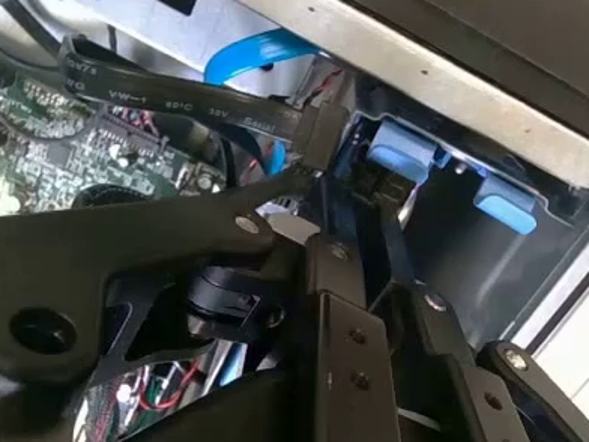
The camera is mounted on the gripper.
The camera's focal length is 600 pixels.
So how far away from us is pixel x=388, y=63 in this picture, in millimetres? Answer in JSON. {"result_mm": 133}
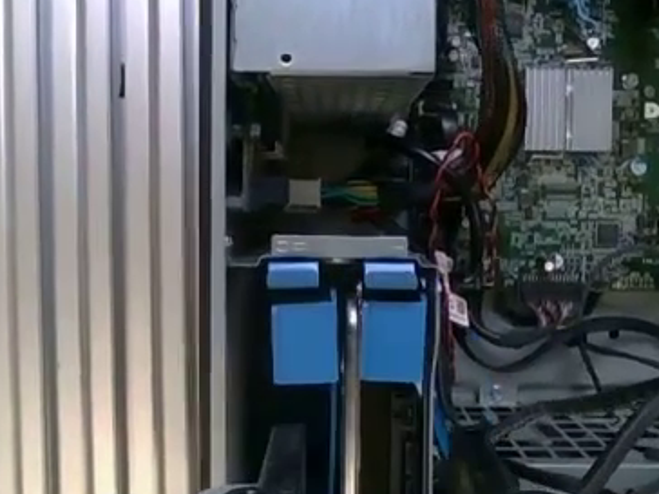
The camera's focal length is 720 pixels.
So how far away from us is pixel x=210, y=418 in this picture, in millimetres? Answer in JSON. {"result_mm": 221}
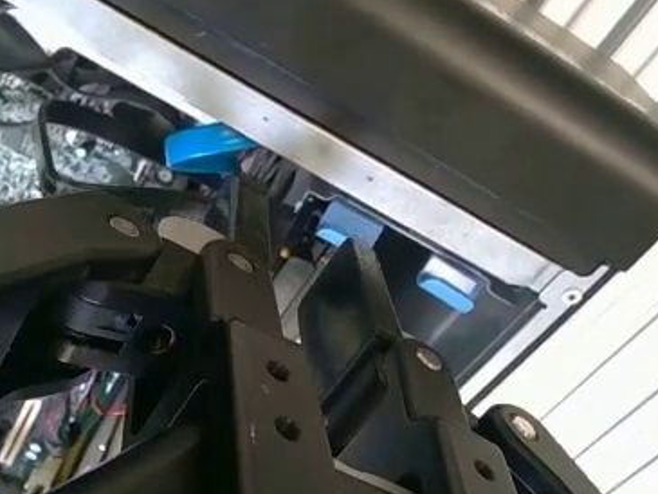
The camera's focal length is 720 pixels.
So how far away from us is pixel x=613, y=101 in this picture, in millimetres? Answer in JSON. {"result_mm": 170}
